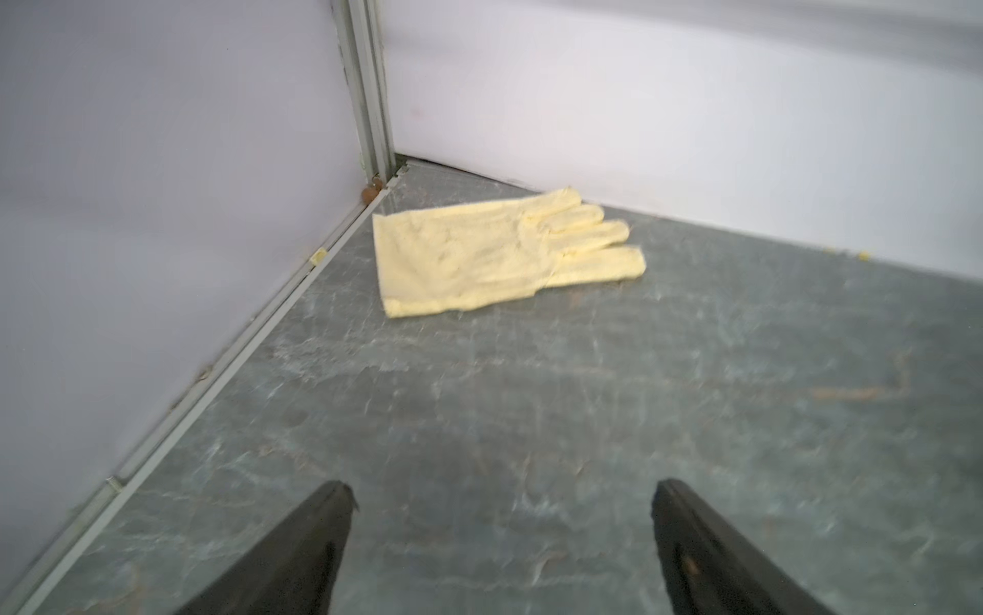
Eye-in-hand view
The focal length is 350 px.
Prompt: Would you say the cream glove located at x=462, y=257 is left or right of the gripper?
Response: left

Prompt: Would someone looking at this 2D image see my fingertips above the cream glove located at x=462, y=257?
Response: no

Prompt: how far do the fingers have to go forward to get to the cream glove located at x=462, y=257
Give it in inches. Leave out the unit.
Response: 9.4

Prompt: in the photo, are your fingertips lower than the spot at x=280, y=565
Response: no

